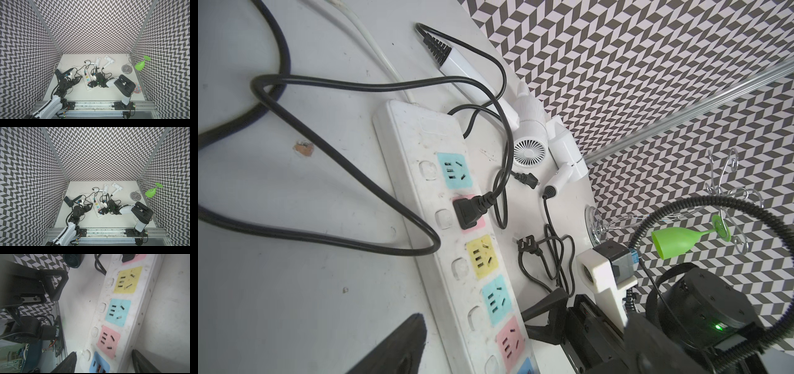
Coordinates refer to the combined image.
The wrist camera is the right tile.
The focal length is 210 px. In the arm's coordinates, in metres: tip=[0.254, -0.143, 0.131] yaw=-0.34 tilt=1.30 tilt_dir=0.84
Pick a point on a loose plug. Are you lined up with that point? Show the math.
Loose plug: at (527, 246)
Going straight down, the gripper lands at: (385, 334)
Offset right in the picture ≈ 0.166 m
Offset up in the picture ≈ 0.118 m
Picture right, in the arm's axes = (cos(yaw), sin(yaw)) = (cos(-0.34), sin(-0.34)) = (0.943, -0.333)
Picture up, in the arm's axes = (-sin(yaw), cos(yaw)) = (0.333, 0.943)
Move = offset right * picture right + offset up * picture up = 0.166 * (0.943, -0.333) + 0.118 * (0.333, 0.943) = (0.196, 0.056) m
Goal = tip + move = (0.254, -0.143) + (0.196, 0.056) = (0.450, -0.087) m
Distance to move = sqrt(0.196^2 + 0.056^2) = 0.204 m
Lined up (within 0.02 m)? 0.204 >= 0.02, so no
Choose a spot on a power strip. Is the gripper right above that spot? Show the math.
Power strip: at (408, 135)
Going straight down, the gripper lands at: (385, 334)
Offset right in the picture ≈ -0.047 m, ignoring height (the point only appears right of the landing spot because of the viewpoint)
Offset up in the picture ≈ 0.135 m
Picture right, in the arm's axes = (cos(yaw), sin(yaw)) = (cos(-0.34), sin(-0.34)) = (0.943, -0.333)
Picture up, in the arm's axes = (-sin(yaw), cos(yaw)) = (0.333, 0.943)
Move = offset right * picture right + offset up * picture up = -0.047 * (0.943, -0.333) + 0.135 * (0.333, 0.943) = (0.001, 0.143) m
Goal = tip + move = (0.254, -0.143) + (0.001, 0.143) = (0.255, 0.000) m
Distance to move = sqrt(0.001^2 + 0.143^2) = 0.143 m
Lined up (within 0.02 m)? 0.143 >= 0.02, so no
